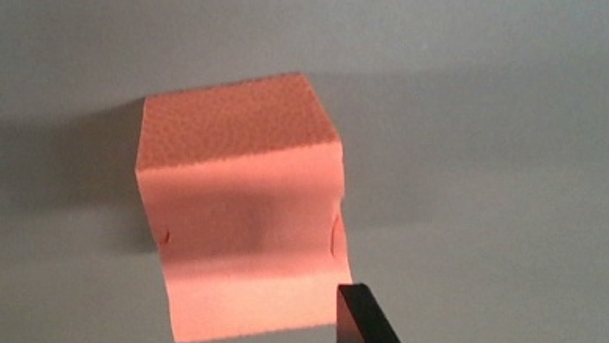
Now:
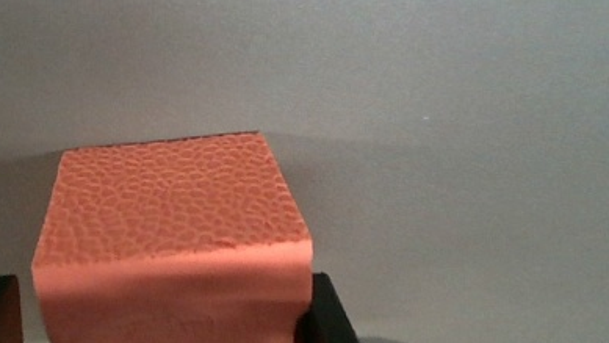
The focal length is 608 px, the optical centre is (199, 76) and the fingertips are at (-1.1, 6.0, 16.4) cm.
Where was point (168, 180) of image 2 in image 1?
[230, 111]
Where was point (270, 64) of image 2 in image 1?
[287, 16]
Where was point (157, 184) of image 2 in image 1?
[221, 114]
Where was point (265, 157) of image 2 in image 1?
[305, 90]
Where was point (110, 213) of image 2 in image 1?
[188, 135]
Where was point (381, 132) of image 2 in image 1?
[387, 62]
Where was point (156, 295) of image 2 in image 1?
[227, 187]
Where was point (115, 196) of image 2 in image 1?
[190, 124]
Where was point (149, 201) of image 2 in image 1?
[217, 125]
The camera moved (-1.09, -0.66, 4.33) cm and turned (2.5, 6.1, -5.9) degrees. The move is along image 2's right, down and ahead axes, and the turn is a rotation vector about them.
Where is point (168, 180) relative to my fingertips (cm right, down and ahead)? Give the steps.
In image 1: (230, 111)
Lens distortion: small
Without the rotation = (230, 111) rotated by (-2.5, -6.1, 5.9) degrees = (160, 137)
Parallax in y = 137 - 180 = -43 px
Pixels from centre = 137 - 76 = 61 px
Depth = (focal length · move down - pixels from centre · move ahead) / parallax = (608 · (-0.66) - 61 · 4.33) / (-43) = (-401.28 - 264.13) / (-43) = -665.41 / (-43) = 15.5 cm
Right of the camera = (x - centre x) · depth / focal length = (168 - 199) · 15.5 / 608 = -0.8 cm
Down from the camera = (y - centre y) · depth / focal length = (180 - 76) · 15.5 / 608 = 2.7 cm
Offset = (right, down, depth) - fingertips = (-0.8, 2.7, 15.5) - (-1.1, 6.0, 16.4) = (0.3, -3.3, -0.9) cm
Between the fingers? no
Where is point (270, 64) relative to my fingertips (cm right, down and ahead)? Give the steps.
In image 1: (287, 16)
Lens distortion: small
Without the rotation = (287, 16) rotated by (-2.5, -6.1, 5.9) degrees = (226, 49)
Parallax in x = 226 - 270 = -44 px
Pixels from centre = 226 - 199 = 27 px
Depth = (focal length · move right - pixels from centre · move ahead) / parallax = (608 · (-1.09) - 27 · 4.33) / (-44) = (-662.72 - 116.91) / (-44) = -779.63 / (-44) = 17.7 cm
Right of the camera = (x - centre x) · depth / focal length = (270 - 199) · 17.7 / 608 = 2.1 cm
Down from the camera = (y - centre y) · depth / focal length = (64 - 76) · 17.7 / 608 = -0.3 cm
Offset = (right, down, depth) - fingertips = (2.1, -0.3, 17.7) - (-1.1, 6.0, 16.4) = (3.2, -6.3, 1.3) cm
Between the fingers? no
